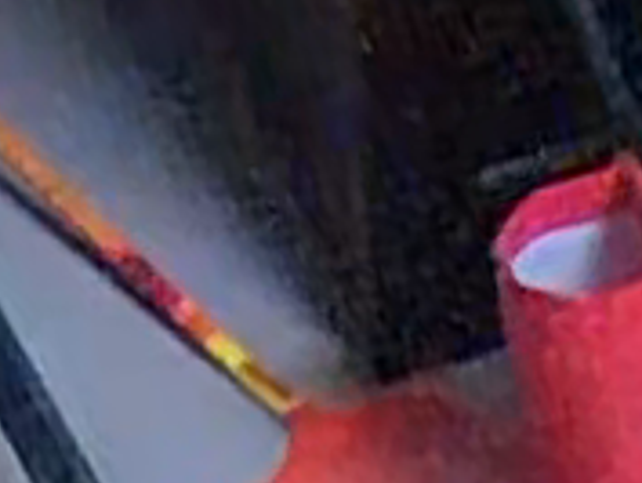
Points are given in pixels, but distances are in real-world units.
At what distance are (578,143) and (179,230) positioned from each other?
0.23 meters

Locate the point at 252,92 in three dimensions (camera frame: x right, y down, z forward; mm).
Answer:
(-33, -72, 1057)

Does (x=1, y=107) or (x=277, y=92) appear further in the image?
(x=1, y=107)

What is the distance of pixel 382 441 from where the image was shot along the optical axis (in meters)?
1.10

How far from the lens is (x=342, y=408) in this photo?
111.0cm

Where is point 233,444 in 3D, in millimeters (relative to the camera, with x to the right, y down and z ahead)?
(-50, 116, 1239)

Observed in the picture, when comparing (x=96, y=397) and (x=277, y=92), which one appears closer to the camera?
(x=277, y=92)

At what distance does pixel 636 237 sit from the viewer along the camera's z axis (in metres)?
0.91

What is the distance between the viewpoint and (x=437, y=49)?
1.02 meters

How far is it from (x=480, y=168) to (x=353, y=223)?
0.08 metres

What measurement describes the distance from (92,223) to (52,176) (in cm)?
3.5

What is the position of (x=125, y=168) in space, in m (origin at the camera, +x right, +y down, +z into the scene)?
(-0.103, -0.038, 1.141)

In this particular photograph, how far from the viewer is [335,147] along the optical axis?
3.571 feet

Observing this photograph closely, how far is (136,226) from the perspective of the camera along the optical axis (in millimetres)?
1173

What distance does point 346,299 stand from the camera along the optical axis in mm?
1195

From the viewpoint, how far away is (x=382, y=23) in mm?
994

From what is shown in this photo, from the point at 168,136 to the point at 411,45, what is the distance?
15.5 centimetres

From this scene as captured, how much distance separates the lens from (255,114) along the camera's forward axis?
107.5 cm

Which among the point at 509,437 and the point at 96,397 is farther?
the point at 96,397

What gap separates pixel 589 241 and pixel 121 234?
0.35 m

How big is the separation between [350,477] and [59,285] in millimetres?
229
